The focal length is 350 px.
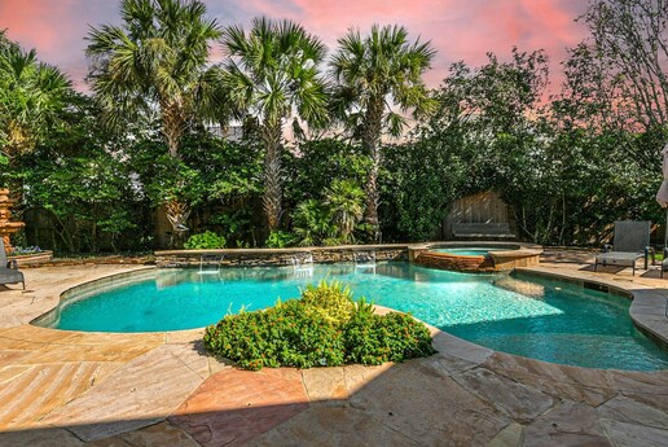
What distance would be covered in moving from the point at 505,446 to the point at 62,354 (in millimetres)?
3868

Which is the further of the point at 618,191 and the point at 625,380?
the point at 618,191

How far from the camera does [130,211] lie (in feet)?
39.3

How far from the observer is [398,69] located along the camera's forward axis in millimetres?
10423

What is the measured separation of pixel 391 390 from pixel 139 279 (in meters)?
7.88

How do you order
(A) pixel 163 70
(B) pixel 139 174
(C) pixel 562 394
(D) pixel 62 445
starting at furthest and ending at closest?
1. (B) pixel 139 174
2. (A) pixel 163 70
3. (C) pixel 562 394
4. (D) pixel 62 445

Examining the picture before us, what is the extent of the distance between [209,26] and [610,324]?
1165 cm

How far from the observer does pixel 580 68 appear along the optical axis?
446 inches

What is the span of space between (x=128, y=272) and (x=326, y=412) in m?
7.87

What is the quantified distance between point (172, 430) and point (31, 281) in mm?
7070

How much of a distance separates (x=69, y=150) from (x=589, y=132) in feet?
55.5

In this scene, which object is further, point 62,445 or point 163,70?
point 163,70

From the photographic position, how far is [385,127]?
12.0 m

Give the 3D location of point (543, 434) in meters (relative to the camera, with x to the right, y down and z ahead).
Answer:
(1.24, 1.25, 2.18)

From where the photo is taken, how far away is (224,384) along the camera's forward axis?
2.84 metres

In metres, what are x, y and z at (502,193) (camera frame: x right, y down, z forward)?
(6.14, -1.12, 12.96)

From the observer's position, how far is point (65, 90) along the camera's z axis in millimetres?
10949

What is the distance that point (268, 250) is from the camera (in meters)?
9.87

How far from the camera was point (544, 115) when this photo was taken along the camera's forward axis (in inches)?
470

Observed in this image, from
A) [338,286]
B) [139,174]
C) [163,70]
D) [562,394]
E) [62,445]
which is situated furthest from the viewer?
[139,174]

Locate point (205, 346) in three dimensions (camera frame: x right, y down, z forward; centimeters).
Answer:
(-131, 124, 362)

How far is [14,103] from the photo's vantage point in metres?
9.70

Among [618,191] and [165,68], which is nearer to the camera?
[165,68]
